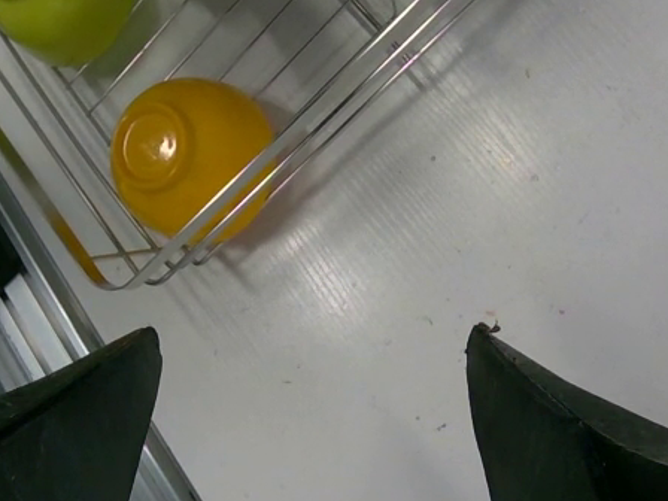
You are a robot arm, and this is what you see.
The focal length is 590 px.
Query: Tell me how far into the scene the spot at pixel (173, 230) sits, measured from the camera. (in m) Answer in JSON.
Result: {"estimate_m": 0.36}
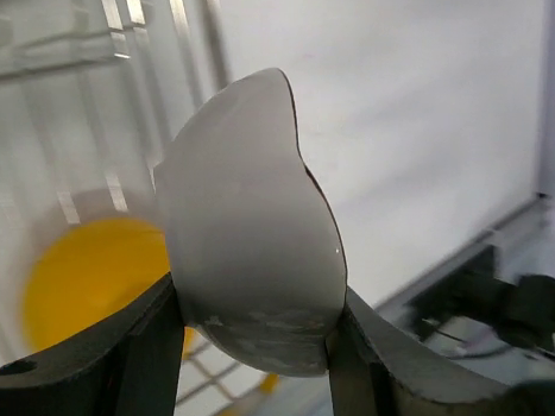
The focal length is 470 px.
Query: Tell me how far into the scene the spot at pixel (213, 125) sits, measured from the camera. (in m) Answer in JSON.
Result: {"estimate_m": 0.12}
